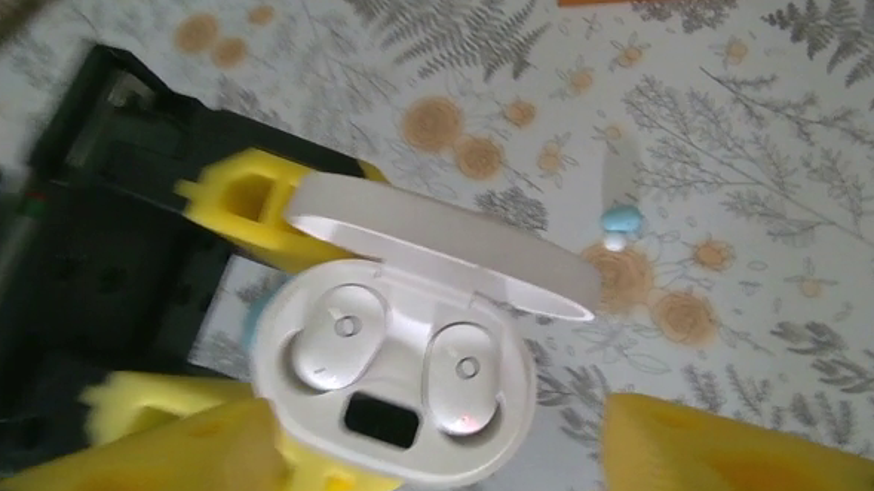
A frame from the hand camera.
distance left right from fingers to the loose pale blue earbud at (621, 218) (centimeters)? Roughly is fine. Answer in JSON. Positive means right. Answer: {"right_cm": 10}
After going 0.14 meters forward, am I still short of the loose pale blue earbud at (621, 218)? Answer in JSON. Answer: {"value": true}
